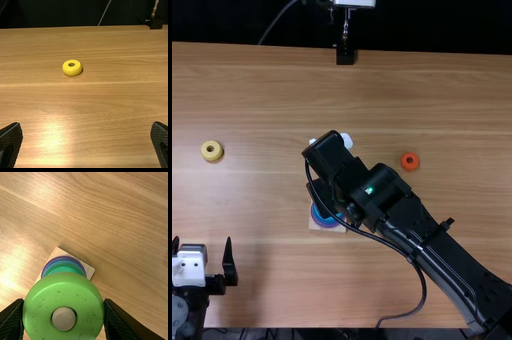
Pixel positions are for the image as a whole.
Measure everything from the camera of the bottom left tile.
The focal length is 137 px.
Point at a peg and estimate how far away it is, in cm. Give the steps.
Pixel: (63, 319)
Endpoints: (63, 306), (63, 330)
Apparent size = 330 - 306 = 24 px
Real size ≈ 1.5 cm
Depth = focal length * real size / apparent size = 137 * 1.5 / 24 = 8.6 cm
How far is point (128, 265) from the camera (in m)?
0.264
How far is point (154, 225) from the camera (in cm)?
26.2
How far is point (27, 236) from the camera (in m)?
0.264
